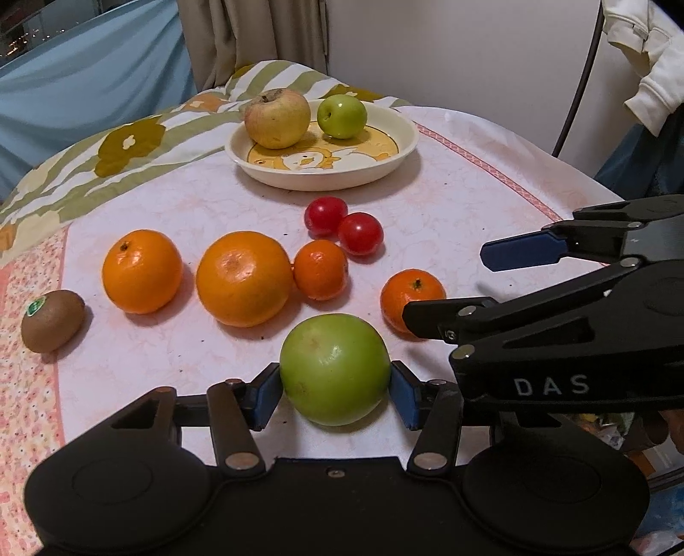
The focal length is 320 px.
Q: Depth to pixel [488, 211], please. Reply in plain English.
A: 0.262m from the camera.
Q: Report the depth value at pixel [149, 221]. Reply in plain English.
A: Pixel [149, 221] sits about 0.264m away.
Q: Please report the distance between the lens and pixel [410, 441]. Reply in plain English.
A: About 0.149m.
